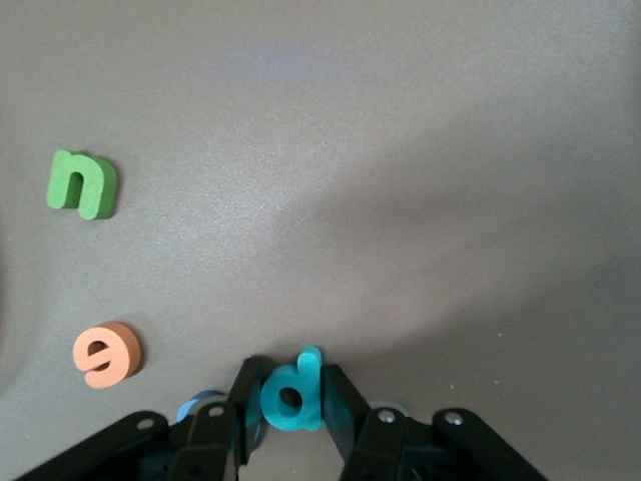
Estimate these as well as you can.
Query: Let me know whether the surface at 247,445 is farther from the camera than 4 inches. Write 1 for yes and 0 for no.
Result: 1
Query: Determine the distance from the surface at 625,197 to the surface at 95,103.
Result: 7.9 inches
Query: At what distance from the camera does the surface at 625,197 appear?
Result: 5.2 inches
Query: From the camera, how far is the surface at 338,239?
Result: 5.8 inches
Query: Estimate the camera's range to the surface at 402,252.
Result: 5.7 inches
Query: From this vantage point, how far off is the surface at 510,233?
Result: 5.4 inches
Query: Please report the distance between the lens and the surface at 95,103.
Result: 6.1 inches
